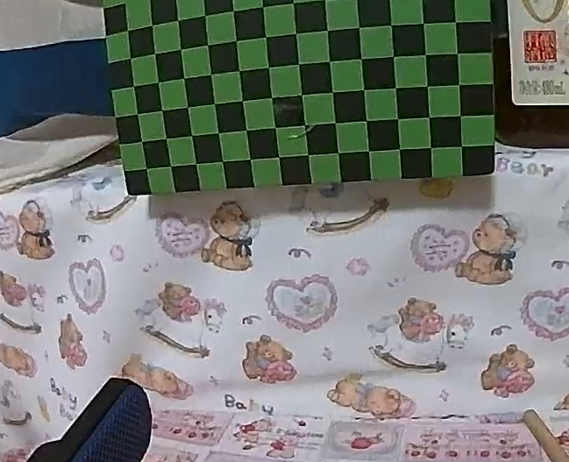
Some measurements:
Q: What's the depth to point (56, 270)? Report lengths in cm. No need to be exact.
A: 32 cm.
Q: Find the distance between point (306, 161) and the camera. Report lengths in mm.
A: 235 mm.
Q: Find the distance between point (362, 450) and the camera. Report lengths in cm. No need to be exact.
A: 27 cm.
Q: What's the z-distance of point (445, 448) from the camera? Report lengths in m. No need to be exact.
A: 0.26 m.
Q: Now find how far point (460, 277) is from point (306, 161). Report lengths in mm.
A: 98 mm.
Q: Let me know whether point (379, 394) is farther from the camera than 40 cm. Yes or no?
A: No.
